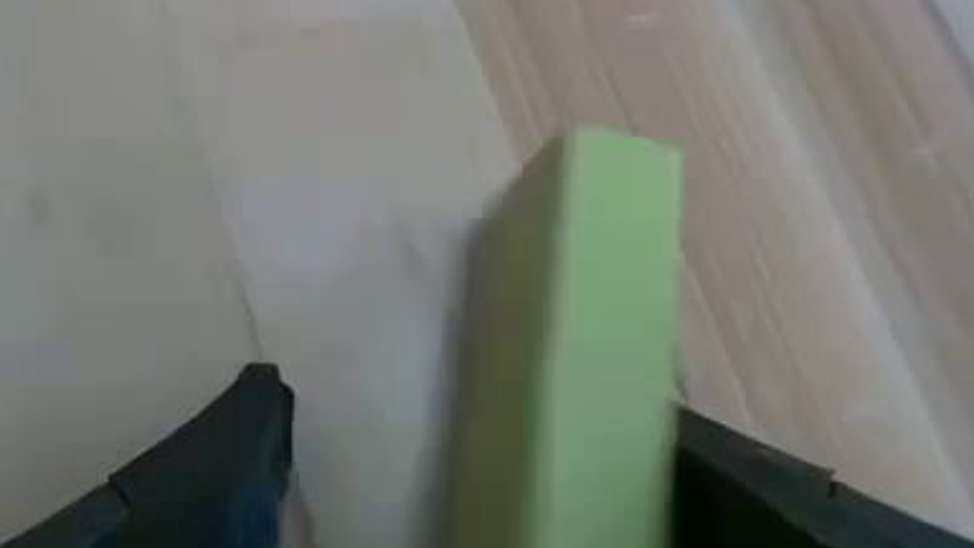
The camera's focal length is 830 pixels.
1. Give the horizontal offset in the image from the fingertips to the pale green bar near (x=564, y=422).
0.9 cm right
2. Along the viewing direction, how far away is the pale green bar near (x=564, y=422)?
8.4 cm
